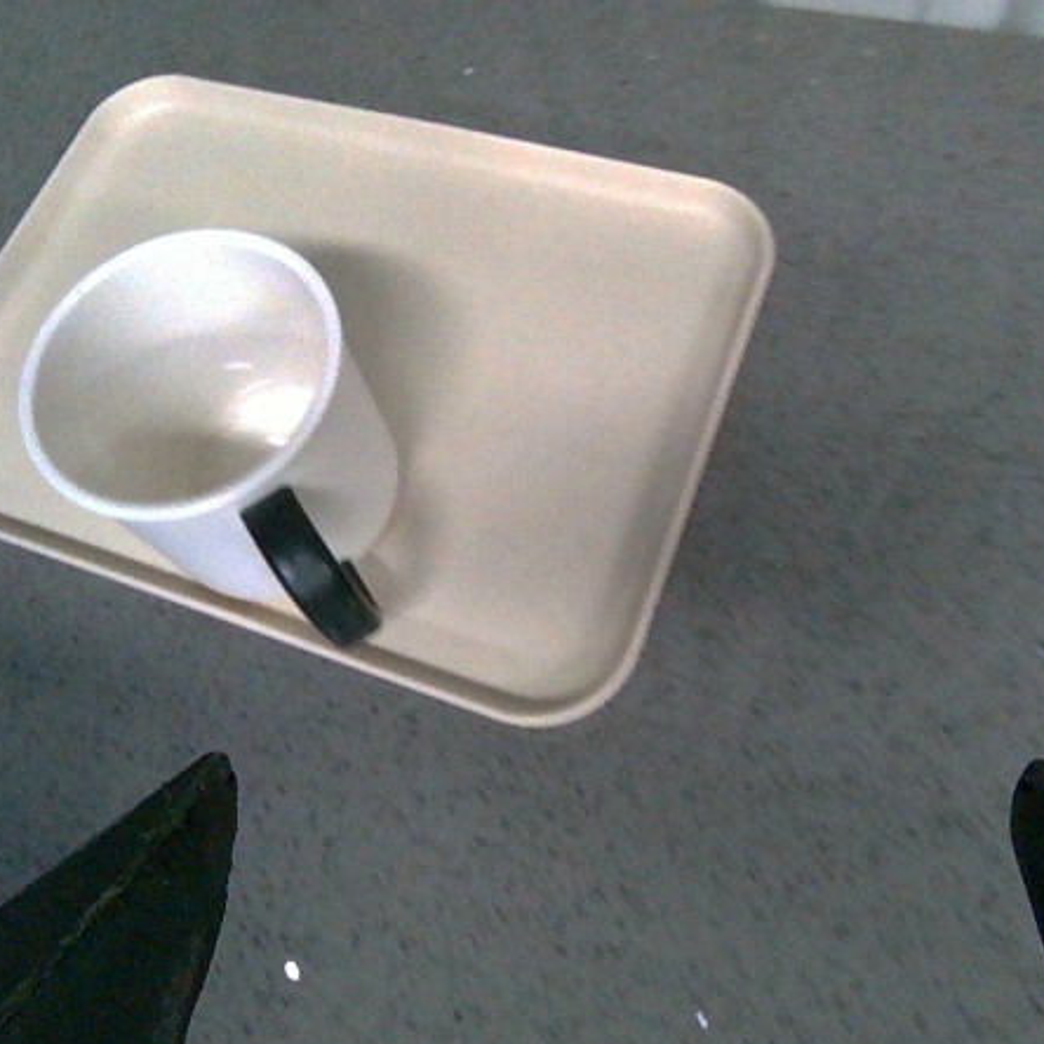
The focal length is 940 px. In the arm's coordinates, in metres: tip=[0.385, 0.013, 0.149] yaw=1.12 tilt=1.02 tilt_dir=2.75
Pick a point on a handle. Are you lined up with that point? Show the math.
Handle: pixel (325, 586)
Where the gripper would land if lowered vertically: (628, 970)
Error right in the picture ≈ -0.081 m
Error up in the picture ≈ 0.091 m
Picture right, in the arm's axes = (cos(yaw), sin(yaw)) = (cos(1.12), sin(1.12)) = (0.436, 0.900)
Picture up, in the arm's axes = (-sin(yaw), cos(yaw)) = (-0.900, 0.436)
Move = error right × picture right + error up × picture up = -0.081 × (0.436, 0.900) + 0.091 × (-0.900, 0.436) = (-0.117, -0.033) m
New position = tip + move = (0.385, 0.013) + (-0.117, -0.033) = (0.268, -0.020) m
Distance to move = √((-0.117)² + (-0.033)²) = 0.122 m
Lined up (within 0.02 m)? 0.122 ≥ 0.02, so no
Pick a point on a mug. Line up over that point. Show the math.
Mug: pixel (201, 410)
Where the gripper would land if lowered vertically: (628, 970)
Error right in the picture ≈ -0.151 m
Error up in the picture ≈ 0.187 m
Picture right, in the arm's axes = (cos(yaw), sin(yaw)) = (cos(1.12), sin(1.12)) = (0.436, 0.900)
Picture up, in the arm's axes = (-sin(yaw), cos(yaw)) = (-0.900, 0.436)
Move = error right × picture right + error up × picture up = -0.151 × (0.436, 0.900) + 0.187 × (-0.900, 0.436) = (-0.234, -0.054) m
New position = tip + move = (0.385, 0.013) + (-0.234, -0.054) = (0.151, -0.041) m
Distance to move = √((-0.234)² + (-0.054)²) = 0.240 m
Already lined up (within 0.02 m)? 0.240 ≥ 0.02, so no
